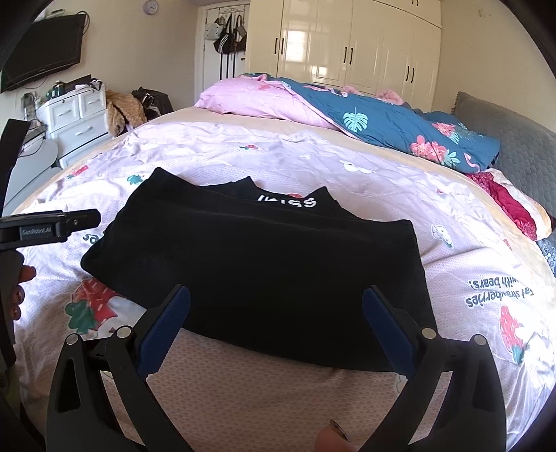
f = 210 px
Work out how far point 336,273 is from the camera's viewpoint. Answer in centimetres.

about 22.2 centimetres

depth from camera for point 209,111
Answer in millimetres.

about 1081 millimetres

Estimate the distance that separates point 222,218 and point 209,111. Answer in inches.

about 43.5 inches

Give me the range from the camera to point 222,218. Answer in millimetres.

about 274 millimetres

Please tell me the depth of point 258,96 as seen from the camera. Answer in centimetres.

about 95.4 centimetres

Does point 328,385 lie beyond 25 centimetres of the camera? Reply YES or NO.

NO

